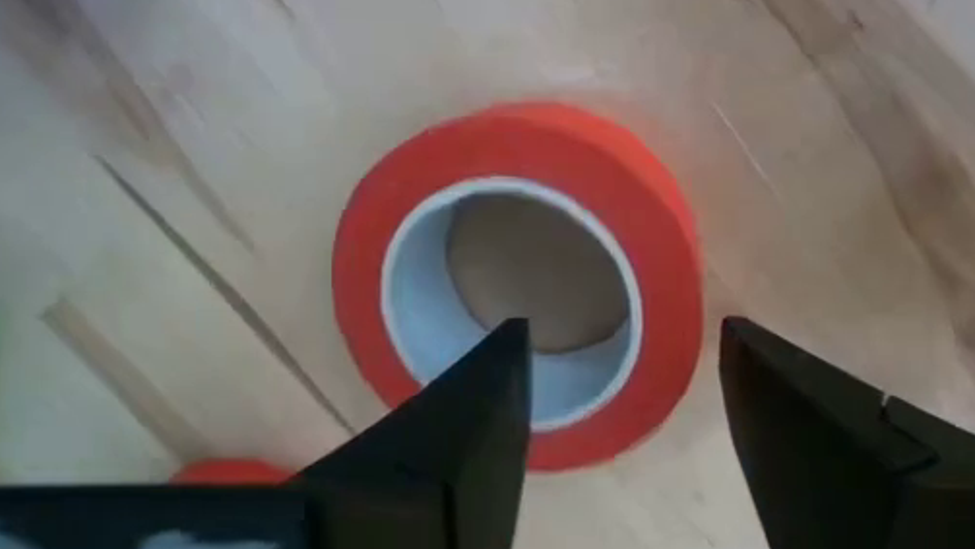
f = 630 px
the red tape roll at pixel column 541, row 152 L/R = Left
